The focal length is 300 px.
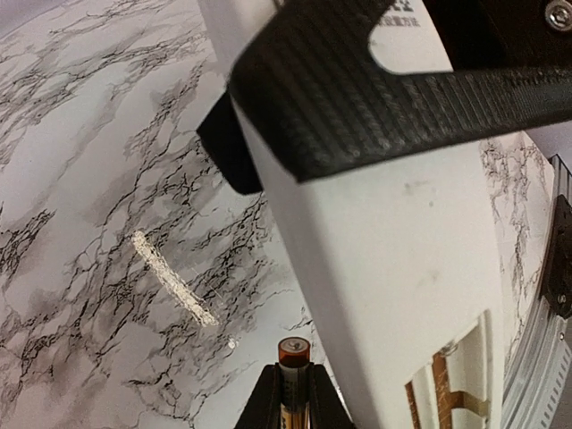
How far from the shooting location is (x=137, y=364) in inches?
6.29

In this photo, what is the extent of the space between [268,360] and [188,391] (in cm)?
5.6

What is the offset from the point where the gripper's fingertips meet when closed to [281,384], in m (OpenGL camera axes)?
(-0.004, 0.002, 0.008)

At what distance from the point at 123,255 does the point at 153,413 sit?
0.351ft

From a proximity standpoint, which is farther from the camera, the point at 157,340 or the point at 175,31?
the point at 175,31

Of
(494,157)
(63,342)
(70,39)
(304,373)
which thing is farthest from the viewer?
(494,157)

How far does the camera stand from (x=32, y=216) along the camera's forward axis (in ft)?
0.564

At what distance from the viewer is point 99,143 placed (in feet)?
0.681

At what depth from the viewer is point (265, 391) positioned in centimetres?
7.4

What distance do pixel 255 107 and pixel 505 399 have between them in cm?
33.2

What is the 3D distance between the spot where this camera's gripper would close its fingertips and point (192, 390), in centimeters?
10.8

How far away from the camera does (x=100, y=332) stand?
16.0 centimetres

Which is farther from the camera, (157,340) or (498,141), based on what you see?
(498,141)

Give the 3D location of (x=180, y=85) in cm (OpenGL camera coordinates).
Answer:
(-10.2, 12.5, -24.7)

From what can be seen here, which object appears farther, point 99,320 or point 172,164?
point 172,164

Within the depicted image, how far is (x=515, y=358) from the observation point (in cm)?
22.5

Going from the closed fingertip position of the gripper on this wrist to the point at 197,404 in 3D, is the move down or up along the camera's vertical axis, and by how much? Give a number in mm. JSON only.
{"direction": "down", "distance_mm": 62}

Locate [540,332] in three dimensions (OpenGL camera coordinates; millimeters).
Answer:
(282, -127, -245)

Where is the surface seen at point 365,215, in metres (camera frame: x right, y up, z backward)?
(0.010, 0.001, -0.039)

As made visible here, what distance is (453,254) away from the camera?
4.4 cm

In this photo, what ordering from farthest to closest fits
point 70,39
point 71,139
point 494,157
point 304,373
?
point 494,157 > point 70,39 > point 71,139 > point 304,373

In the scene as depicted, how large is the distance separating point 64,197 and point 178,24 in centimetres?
23.4

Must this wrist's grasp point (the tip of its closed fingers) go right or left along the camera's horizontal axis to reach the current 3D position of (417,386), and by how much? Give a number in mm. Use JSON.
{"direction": "right", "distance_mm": 25}

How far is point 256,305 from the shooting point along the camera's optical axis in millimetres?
194

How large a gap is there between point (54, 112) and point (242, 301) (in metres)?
0.242

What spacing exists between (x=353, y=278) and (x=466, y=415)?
0.065 meters

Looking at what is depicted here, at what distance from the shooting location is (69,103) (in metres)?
0.213
